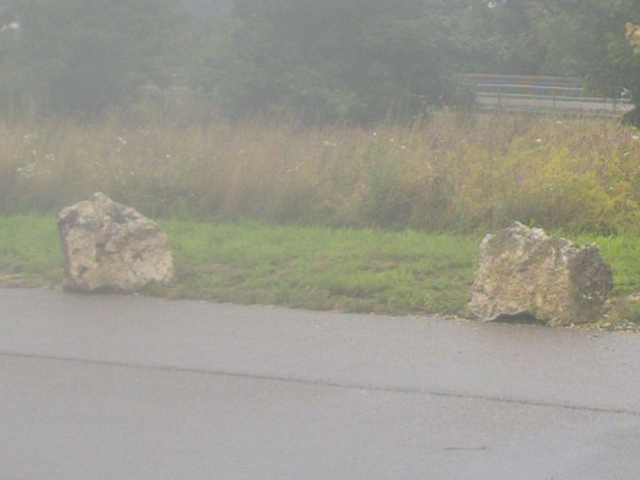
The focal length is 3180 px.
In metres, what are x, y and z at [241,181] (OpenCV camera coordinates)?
(-0.66, -0.49, 26.73)

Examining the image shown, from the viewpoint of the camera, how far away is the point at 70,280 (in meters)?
23.9

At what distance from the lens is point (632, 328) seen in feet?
63.8

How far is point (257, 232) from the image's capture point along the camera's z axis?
83.4ft

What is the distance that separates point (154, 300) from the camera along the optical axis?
881 inches

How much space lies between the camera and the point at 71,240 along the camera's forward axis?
85.2 feet

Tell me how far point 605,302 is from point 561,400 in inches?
155

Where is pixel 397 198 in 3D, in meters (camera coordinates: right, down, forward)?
(0.61, -0.33, 25.42)

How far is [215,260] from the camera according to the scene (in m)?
24.2

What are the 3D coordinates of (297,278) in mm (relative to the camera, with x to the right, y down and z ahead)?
(-156, 276, 22761)

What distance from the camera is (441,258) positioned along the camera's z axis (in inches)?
898

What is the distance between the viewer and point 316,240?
80.6ft

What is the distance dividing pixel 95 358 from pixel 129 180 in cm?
968

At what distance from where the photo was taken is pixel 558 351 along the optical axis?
1816cm

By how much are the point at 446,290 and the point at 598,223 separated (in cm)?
252
